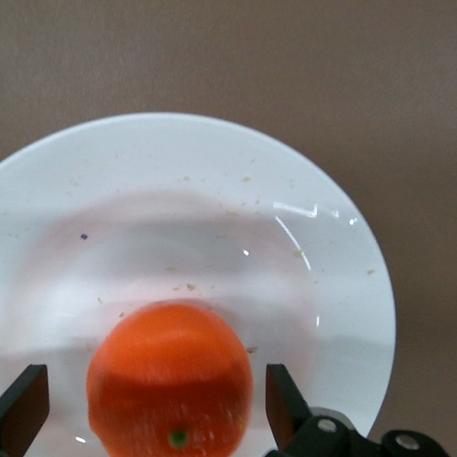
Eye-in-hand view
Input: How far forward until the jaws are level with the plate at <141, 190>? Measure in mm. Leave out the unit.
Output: 10
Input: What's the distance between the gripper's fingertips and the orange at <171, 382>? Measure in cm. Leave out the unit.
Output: 2.7
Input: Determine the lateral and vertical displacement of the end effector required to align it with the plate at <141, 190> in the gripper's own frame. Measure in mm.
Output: left: 8, then up: 80
